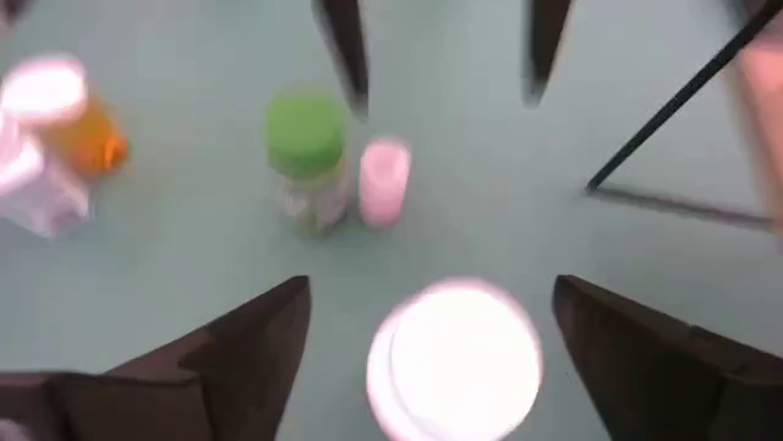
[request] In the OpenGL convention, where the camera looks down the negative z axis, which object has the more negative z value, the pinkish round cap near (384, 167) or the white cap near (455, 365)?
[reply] the pinkish round cap
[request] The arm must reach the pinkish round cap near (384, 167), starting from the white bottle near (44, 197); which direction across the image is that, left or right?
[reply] right
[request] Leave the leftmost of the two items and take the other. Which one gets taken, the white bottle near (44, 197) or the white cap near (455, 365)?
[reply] the white cap
